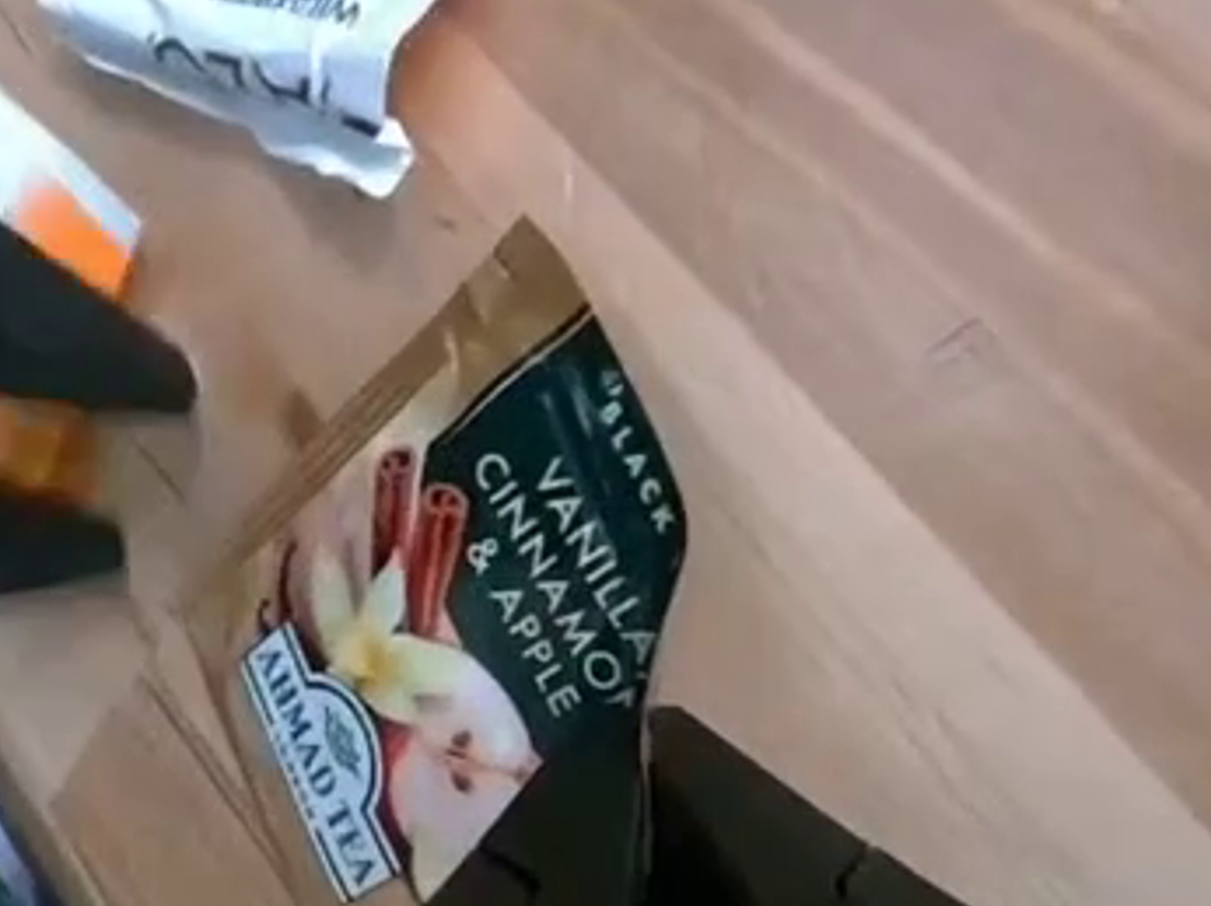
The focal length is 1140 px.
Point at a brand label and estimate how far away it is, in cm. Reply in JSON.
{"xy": [323, 732], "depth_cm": 14.1}
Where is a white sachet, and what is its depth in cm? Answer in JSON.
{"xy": [253, 15], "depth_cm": 12.7}
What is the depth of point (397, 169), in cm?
12.4
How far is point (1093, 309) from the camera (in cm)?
8.9
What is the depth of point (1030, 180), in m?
0.090
